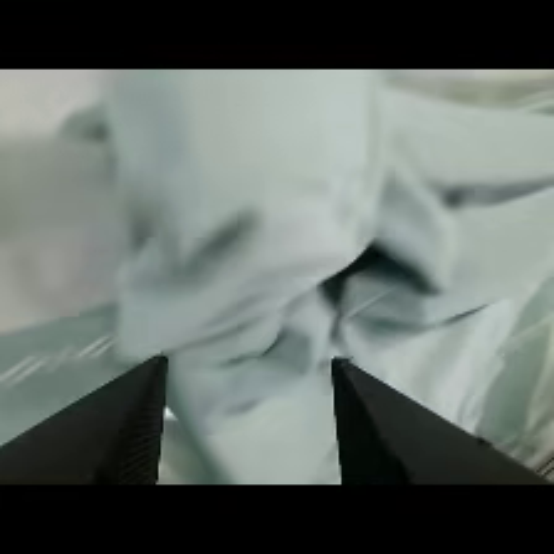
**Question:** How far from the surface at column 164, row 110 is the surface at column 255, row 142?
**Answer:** 2.1 in

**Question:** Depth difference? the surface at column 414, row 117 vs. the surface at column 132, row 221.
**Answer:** 4.1 in

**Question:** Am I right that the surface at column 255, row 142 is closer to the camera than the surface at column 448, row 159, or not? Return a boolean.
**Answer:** True

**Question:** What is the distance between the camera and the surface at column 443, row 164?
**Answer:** 15.5 in

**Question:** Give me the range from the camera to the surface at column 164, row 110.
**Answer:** 10.1 in

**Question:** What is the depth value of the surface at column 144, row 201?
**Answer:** 10.3 in

